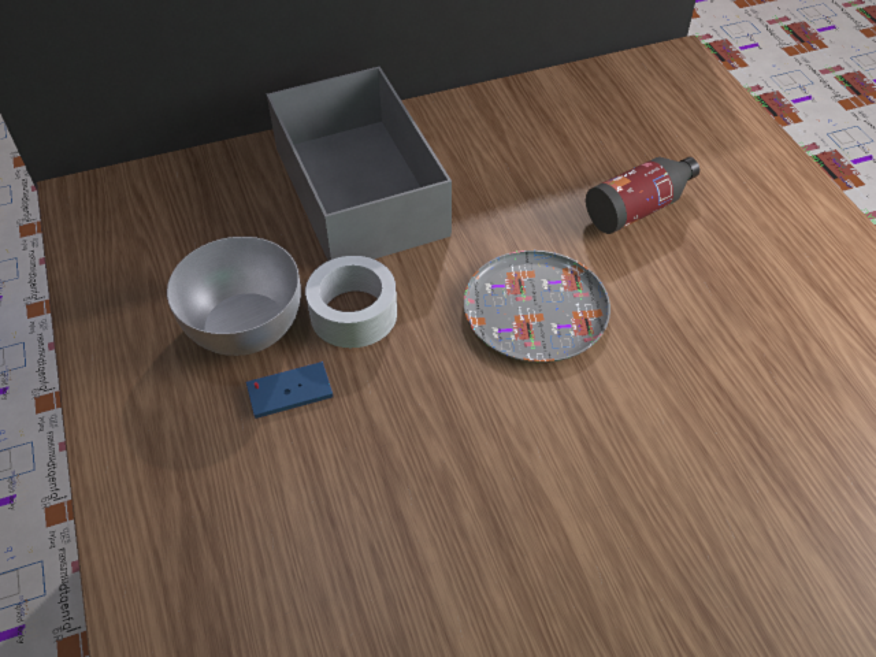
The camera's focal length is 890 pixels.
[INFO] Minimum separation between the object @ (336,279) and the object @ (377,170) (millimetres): 24 millimeters
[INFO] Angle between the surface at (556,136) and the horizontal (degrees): 0°
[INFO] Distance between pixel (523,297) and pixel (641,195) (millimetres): 211 millimeters
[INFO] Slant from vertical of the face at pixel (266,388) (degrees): 89°
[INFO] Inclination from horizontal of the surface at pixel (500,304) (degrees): 0°
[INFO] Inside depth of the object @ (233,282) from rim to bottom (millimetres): 73 millimeters
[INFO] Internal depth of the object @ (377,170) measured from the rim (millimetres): 94 millimeters
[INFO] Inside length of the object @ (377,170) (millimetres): 257 millimeters
